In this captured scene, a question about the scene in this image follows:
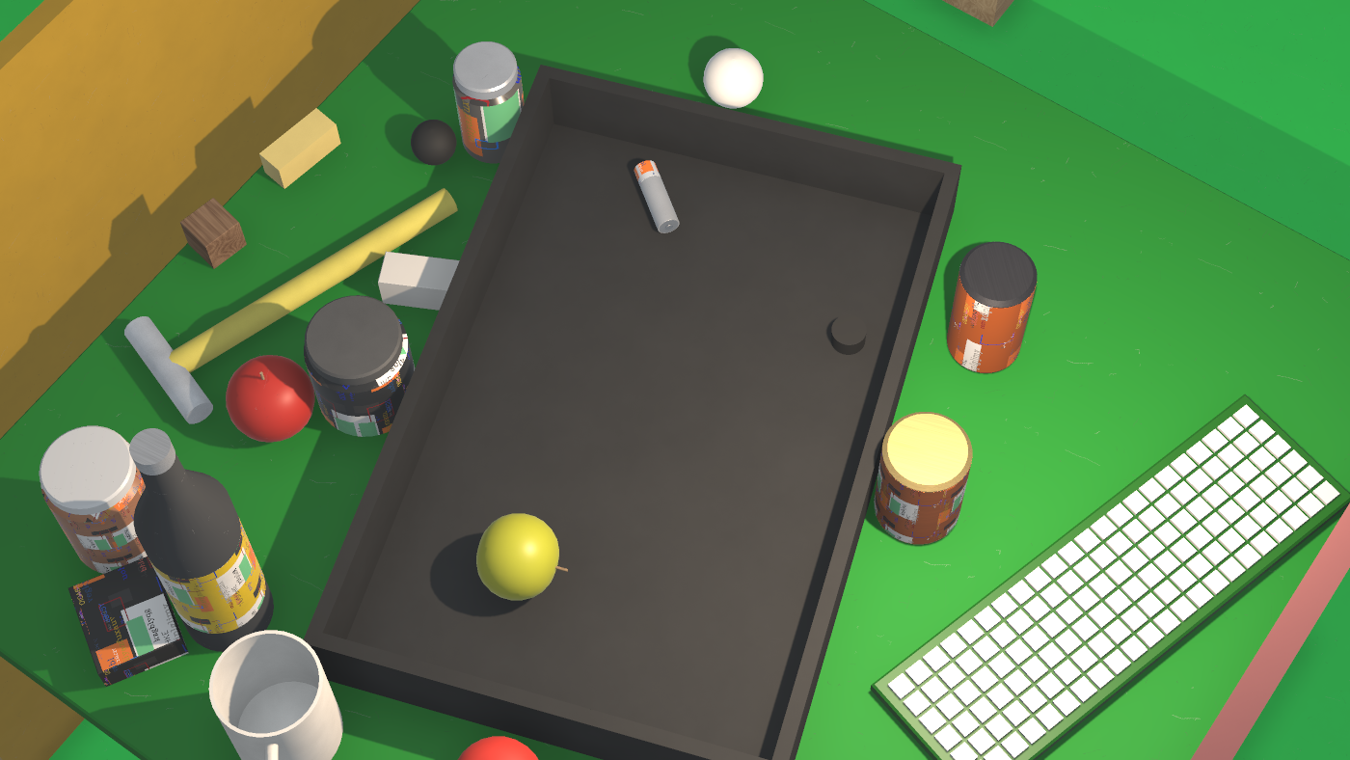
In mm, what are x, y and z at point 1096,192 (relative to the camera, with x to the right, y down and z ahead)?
(394, -175, 2057)

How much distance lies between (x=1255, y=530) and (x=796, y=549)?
1.278ft

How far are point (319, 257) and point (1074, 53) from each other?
4.475ft

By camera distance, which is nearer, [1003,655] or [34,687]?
[1003,655]

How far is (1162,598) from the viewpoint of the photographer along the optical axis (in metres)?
1.839

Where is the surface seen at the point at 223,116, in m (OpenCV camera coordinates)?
(-0.441, -0.257, 2.150)

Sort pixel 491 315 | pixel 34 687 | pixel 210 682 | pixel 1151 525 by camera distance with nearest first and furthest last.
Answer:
pixel 210 682 → pixel 1151 525 → pixel 491 315 → pixel 34 687

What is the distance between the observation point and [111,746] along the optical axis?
255.8 centimetres

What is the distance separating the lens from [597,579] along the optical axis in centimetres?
187.0

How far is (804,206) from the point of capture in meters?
2.050

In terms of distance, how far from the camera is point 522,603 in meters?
1.860

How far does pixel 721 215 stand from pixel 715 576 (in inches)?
14.36

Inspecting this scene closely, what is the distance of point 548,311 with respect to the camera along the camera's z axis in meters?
1.999

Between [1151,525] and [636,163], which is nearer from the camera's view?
[1151,525]

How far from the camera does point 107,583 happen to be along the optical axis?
1.844 m

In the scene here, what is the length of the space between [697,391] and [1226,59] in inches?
53.73

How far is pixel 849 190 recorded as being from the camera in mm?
2048
